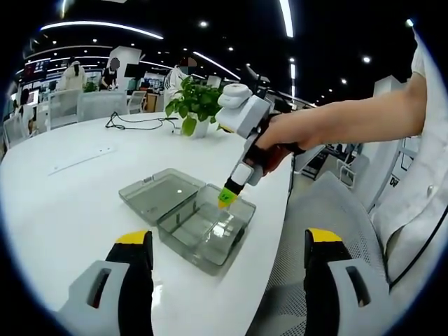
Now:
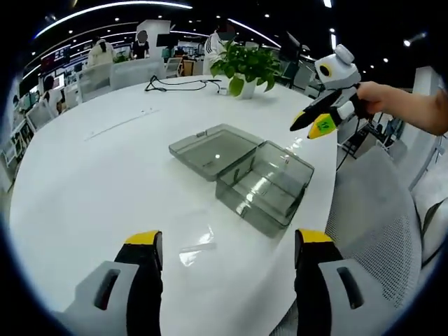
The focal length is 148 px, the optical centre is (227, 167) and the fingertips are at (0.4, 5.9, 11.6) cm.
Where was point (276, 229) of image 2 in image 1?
[216, 268]
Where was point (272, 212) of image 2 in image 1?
[213, 252]
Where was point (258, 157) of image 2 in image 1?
[200, 200]
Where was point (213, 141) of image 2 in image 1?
[159, 186]
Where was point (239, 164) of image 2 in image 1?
[180, 208]
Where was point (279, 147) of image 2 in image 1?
[220, 189]
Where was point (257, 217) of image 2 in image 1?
[195, 258]
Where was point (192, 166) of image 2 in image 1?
[138, 212]
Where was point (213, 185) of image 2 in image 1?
[155, 229]
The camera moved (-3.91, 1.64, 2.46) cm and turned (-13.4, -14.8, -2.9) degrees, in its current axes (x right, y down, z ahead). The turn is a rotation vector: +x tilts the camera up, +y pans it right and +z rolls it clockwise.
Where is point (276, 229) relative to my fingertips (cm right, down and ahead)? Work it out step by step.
In image 1: (216, 268)
Lens distortion: too large to triangulate
Estimated depth ≈ 16.7 cm
Right of the camera ≈ 6.3 cm
Down from the camera ≈ 7.8 cm
From the fingertips = (right, down, depth) - fingertips = (6.3, 7.8, 16.7) - (0.4, 5.9, 11.6) = (5.9, 1.9, 5.1) cm
Between the fingers? no
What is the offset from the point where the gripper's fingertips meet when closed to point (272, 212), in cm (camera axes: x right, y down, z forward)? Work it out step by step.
In image 1: (213, 252)
Lens distortion: too large to triangulate
Estimated depth ≈ 21.9 cm
Right of the camera ≈ 7.2 cm
Down from the camera ≈ 7.2 cm
From the fingertips = (right, down, depth) - fingertips = (7.2, 7.2, 21.9) - (0.4, 5.9, 11.6) = (6.8, 1.3, 10.3) cm
Between the fingers? no
